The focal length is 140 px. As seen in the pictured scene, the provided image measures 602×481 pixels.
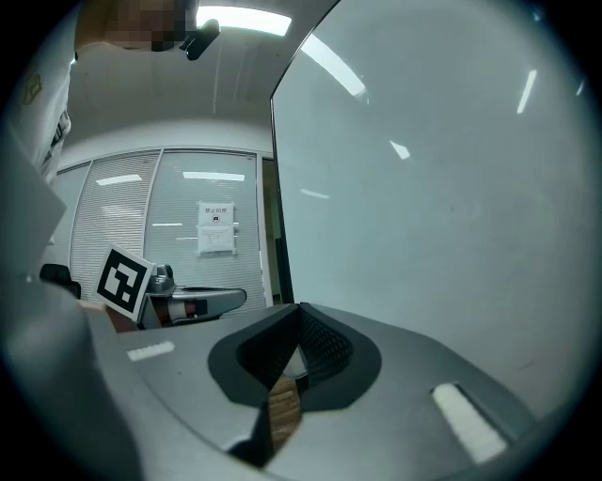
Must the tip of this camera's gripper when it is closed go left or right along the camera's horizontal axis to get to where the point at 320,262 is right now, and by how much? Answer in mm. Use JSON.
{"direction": "right", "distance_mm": 37}

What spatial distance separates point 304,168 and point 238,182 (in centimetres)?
132.3

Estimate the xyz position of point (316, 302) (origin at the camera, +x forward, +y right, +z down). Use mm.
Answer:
(229, 26, 109)

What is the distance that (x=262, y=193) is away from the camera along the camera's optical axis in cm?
140.5

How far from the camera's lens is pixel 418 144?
91 millimetres

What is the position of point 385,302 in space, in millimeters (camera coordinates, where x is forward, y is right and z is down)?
(129, 88, 67)

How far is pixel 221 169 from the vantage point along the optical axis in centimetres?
126.0

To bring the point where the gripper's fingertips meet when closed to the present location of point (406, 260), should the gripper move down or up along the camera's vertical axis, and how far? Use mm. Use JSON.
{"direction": "up", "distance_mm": 32}

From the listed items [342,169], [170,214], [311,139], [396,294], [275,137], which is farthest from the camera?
[170,214]

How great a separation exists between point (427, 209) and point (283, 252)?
0.28m

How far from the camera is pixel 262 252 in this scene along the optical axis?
129.9 cm

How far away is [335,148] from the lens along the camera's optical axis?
0.585 ft

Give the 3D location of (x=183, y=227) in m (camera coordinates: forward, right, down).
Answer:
(1.024, -1.015, -0.090)

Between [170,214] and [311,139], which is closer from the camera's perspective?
[311,139]

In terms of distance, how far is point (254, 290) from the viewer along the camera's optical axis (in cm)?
120.2

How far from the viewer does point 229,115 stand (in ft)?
4.53

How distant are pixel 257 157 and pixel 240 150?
0.20 meters

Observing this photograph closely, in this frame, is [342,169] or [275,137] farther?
[275,137]

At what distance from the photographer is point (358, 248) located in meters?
0.16

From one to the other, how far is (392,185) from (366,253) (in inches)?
3.00

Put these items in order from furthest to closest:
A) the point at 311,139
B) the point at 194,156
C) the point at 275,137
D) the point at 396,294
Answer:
the point at 194,156 > the point at 275,137 > the point at 311,139 > the point at 396,294

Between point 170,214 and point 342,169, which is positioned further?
point 170,214

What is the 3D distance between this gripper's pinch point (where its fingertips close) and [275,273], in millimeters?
1301

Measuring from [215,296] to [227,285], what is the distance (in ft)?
3.73

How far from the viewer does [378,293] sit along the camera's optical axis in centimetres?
13.6

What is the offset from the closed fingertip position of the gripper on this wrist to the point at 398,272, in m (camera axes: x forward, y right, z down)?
(0.012, 0.100, -0.020)

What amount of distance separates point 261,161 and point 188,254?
3.998ft
